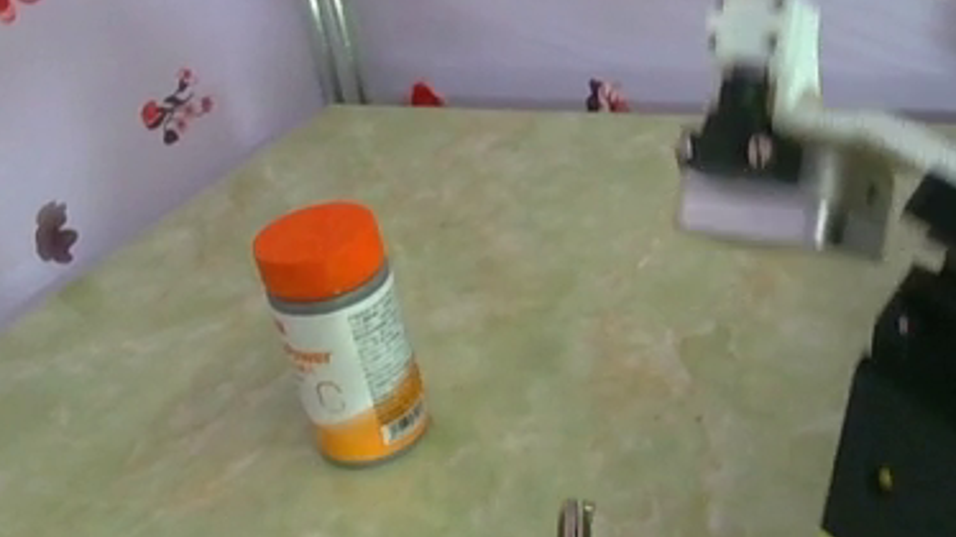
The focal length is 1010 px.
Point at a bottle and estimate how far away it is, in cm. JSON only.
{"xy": [320, 254], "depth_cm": 40.0}
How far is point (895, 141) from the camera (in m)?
0.202
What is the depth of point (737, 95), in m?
0.216
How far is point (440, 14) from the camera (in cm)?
85.0
